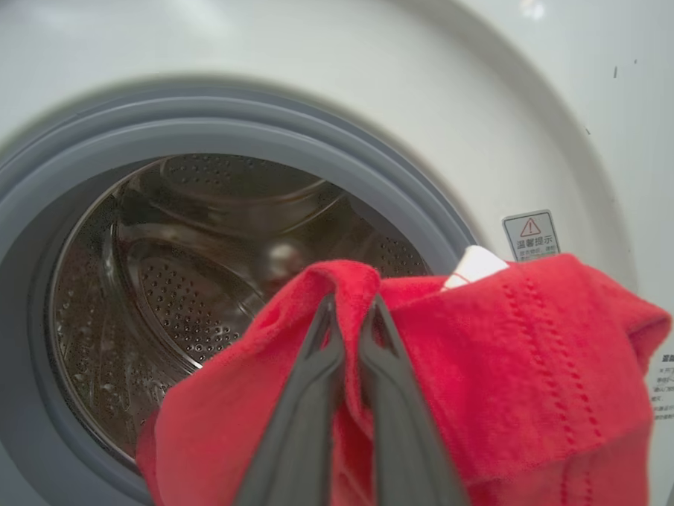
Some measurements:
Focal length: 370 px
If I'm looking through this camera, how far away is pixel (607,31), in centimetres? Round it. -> 15 centimetres.
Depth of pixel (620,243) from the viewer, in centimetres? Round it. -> 18 centimetres.
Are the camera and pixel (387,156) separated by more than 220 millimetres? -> No.
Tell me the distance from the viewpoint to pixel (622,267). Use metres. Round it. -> 0.18 metres.
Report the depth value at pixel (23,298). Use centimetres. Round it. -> 22 centimetres.
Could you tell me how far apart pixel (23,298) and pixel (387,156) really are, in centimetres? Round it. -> 23 centimetres.
